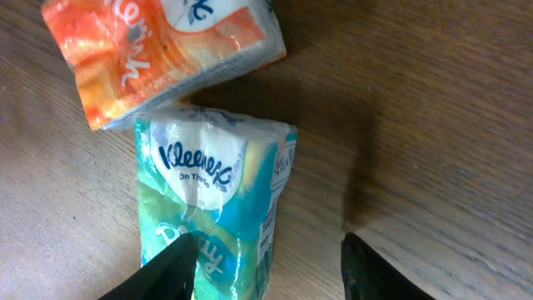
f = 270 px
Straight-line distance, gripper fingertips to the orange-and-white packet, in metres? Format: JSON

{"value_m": 0.075}

